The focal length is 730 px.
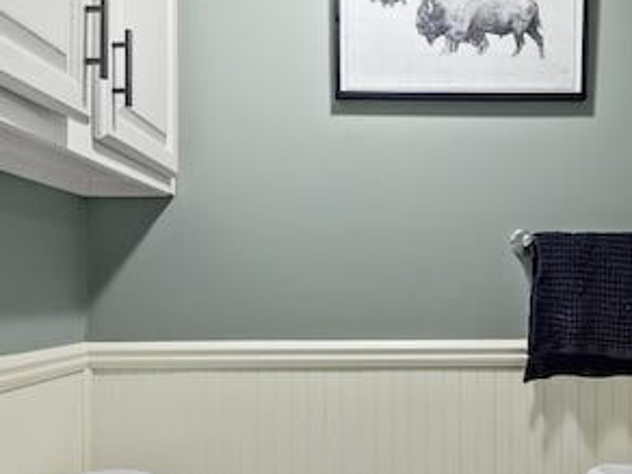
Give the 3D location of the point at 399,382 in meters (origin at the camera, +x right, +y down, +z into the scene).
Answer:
(0.19, 0.33, 1.62)

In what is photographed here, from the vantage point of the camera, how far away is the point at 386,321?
1.64 metres

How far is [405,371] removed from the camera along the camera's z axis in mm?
1623

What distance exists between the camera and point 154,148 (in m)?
1.48

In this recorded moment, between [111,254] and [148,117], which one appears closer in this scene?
[148,117]

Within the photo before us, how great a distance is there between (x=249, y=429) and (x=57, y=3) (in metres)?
0.96

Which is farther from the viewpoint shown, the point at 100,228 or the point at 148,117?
the point at 100,228

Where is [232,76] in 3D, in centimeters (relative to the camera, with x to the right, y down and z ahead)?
(-18, -35, 173)

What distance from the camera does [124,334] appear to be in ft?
5.55

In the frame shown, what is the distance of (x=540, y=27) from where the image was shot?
1.66 m

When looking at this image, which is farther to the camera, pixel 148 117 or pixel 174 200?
pixel 174 200

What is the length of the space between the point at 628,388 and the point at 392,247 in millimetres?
624

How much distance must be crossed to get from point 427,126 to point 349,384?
61 centimetres

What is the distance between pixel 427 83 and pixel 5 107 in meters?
0.98

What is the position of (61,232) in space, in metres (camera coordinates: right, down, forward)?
(-0.52, 0.00, 1.59)

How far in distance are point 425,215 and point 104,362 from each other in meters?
0.80

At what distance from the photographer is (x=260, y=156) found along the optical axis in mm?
1708

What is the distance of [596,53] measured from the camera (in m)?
1.68

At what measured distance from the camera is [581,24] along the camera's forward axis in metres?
1.66

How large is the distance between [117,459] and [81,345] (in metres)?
0.27

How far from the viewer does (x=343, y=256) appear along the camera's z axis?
5.47 ft
